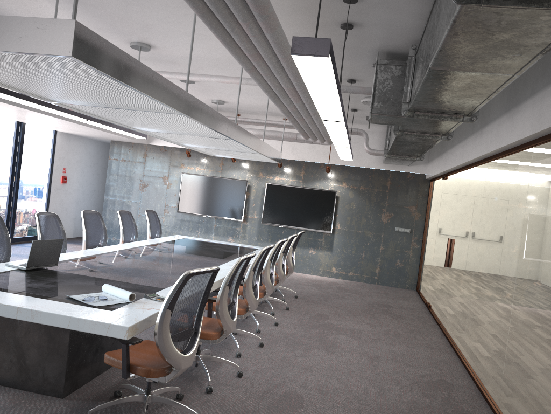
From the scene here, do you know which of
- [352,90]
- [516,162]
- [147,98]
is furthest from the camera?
[352,90]

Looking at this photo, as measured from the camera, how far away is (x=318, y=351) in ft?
17.8

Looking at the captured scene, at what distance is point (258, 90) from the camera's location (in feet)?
25.6

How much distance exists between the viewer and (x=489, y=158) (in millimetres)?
5534

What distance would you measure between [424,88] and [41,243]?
362 cm

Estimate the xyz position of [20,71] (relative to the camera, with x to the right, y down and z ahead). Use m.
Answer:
(-1.71, -0.91, 3.19)

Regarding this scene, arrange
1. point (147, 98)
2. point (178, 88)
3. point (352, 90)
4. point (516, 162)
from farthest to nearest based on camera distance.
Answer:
1. point (352, 90)
2. point (516, 162)
3. point (178, 88)
4. point (147, 98)

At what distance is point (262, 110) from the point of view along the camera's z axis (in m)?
9.57

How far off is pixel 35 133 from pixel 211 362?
26.0 ft

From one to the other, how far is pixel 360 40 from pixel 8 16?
10.7 feet

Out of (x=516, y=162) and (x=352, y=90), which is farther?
(x=352, y=90)

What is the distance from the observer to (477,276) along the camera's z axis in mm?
5511

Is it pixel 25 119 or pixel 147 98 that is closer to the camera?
pixel 147 98

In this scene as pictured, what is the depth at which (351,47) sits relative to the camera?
506 cm

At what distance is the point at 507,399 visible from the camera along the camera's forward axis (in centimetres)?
404

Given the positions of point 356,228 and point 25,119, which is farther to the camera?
point 356,228

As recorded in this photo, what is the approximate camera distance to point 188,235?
11.4 m

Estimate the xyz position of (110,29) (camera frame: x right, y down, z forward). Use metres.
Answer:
(-1.89, -2.03, 5.46)

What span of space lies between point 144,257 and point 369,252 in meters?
6.05

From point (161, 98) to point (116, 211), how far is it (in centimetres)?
864

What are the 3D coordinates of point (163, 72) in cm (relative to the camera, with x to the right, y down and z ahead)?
(-153, -184, 655)

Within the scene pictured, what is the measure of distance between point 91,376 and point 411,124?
161 inches

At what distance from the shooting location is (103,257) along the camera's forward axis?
5502 millimetres
